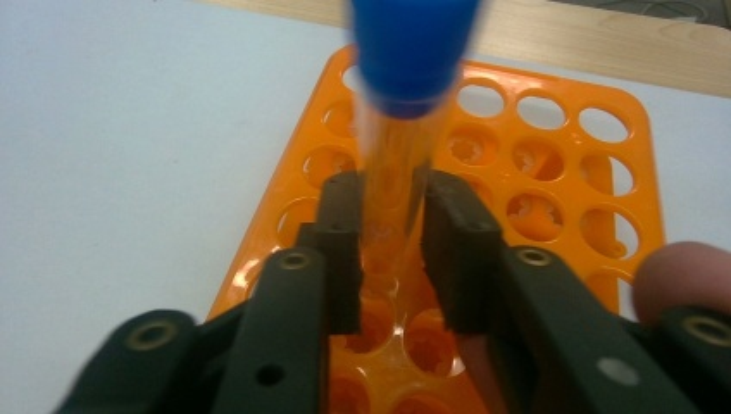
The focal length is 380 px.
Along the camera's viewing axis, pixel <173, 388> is 5.1 cm out.
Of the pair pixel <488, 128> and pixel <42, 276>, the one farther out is pixel <42, 276>.
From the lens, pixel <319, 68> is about 22.0 cm away.
